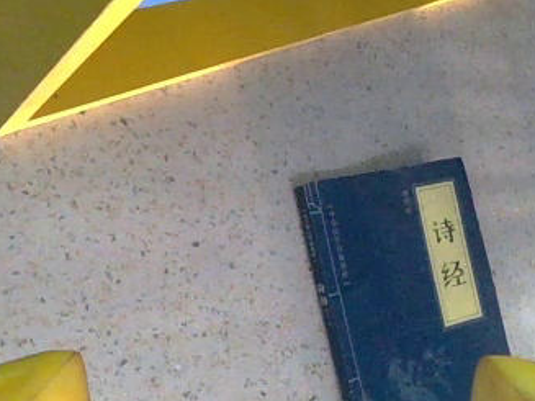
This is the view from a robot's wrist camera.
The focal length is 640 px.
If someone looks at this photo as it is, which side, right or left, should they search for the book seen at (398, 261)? right
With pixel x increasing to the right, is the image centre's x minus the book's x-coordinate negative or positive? negative
